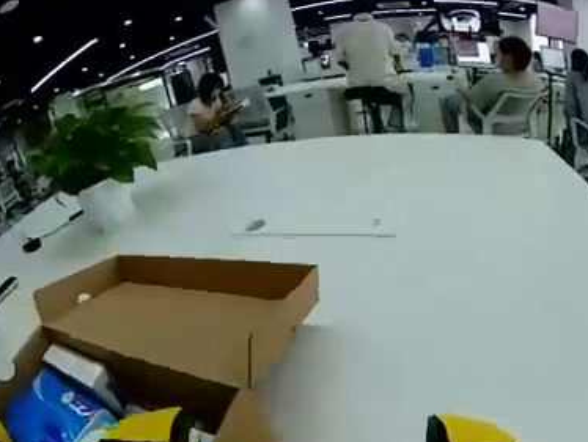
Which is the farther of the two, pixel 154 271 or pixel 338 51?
pixel 338 51

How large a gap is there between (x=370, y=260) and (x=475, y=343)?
18.8 centimetres

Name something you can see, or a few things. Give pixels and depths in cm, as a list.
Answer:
- table (475, 279): 35.6 cm
- blue pack (62, 420): 20.4 cm
- potted plant (98, 145): 67.1 cm

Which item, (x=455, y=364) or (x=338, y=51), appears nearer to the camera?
(x=455, y=364)

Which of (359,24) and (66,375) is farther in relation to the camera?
(359,24)

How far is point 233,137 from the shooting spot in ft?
9.731

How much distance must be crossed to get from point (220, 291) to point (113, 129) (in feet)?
1.831

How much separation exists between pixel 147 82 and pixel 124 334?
600.1cm

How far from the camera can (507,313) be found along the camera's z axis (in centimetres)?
29.7

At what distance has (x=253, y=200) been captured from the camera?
69.7 centimetres

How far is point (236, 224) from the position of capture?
613mm

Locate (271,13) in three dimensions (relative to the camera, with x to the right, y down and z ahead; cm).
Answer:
(-34.9, -330.3, 449.7)

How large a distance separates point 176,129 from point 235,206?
273.5 centimetres

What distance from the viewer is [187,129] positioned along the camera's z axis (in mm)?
2949

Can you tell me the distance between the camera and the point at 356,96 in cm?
261.2

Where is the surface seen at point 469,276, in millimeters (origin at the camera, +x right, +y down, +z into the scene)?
(216, 62, 365)

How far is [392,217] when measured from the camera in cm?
52.3

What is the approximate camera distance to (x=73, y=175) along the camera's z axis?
0.656m
